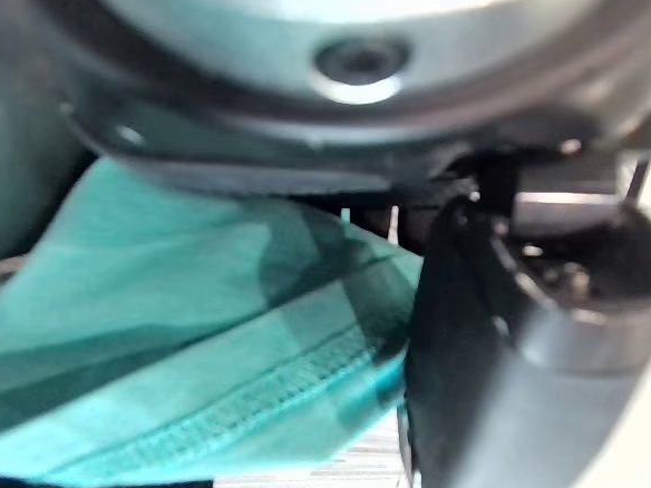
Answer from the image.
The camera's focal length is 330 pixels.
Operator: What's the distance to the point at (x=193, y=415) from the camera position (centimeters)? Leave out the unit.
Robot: 6.7
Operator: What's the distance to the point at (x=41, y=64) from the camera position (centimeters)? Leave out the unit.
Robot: 12.2
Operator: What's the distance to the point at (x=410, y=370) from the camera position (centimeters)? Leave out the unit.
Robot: 6.9
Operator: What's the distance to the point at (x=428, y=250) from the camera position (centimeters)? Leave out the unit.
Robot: 6.1
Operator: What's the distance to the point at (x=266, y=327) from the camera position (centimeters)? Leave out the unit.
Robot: 7.6
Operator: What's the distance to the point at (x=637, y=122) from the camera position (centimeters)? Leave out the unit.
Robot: 4.6
